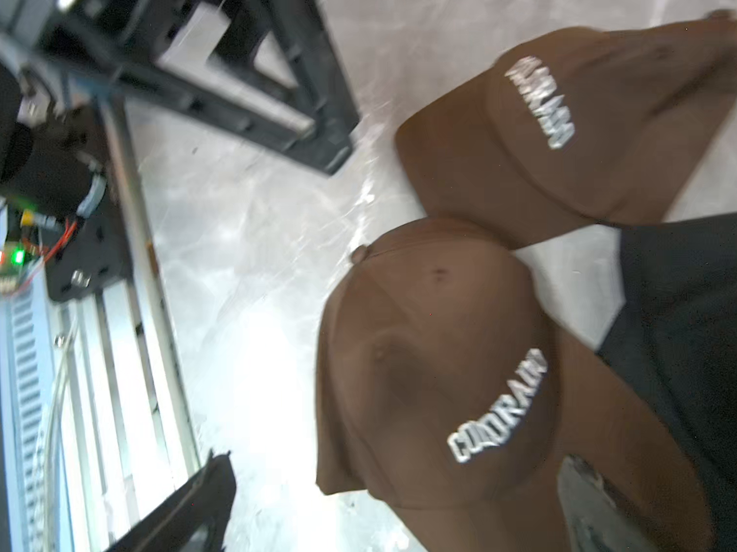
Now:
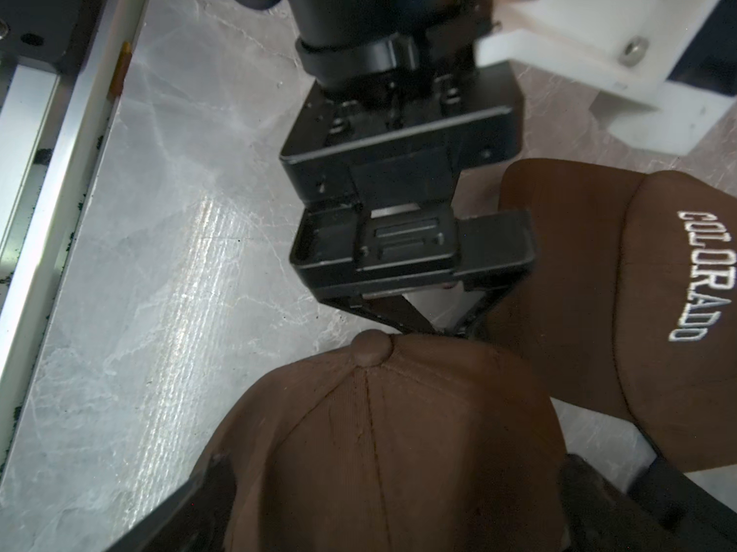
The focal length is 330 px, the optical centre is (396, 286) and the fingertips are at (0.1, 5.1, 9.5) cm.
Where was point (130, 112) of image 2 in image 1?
[168, 271]
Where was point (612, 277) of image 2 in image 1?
[496, 142]
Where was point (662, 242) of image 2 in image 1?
[506, 97]
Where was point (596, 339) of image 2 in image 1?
[516, 187]
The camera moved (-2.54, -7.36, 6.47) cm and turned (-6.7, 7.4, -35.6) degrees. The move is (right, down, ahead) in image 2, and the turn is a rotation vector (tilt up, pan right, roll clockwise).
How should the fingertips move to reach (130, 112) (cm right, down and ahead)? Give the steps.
Same point in image 1: (168, 271)
Lens distortion: small, but non-square pixels can throw off triangulation
Depth by eye ≈ 19.3 cm
Right of the camera ≈ -15.6 cm
Down from the camera ≈ -9.5 cm
Offset = (right, down, depth) - fingertips = (-15.6, -9.5, 19.3) - (0.1, 5.1, 9.5) = (-15.7, -14.6, 9.8) cm
Between the fingers? no
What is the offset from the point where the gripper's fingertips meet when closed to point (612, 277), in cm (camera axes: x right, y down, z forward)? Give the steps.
Same point in image 1: (496, 142)
Lens distortion: small, but non-square pixels can throw off triangulation
Depth by eye ≈ 19.5 cm
Right of the camera = (x - centre x) · depth / focal length = (612 - 396) · 19.5 / 330 = 12.8 cm
Down from the camera = (y - centre y) · depth / focal length = (277 - 286) · 19.5 / 330 = -0.5 cm
Offset = (right, down, depth) - fingertips = (12.8, -0.5, 19.5) - (0.1, 5.1, 9.5) = (12.7, -5.6, 10.0) cm
Between the fingers? no
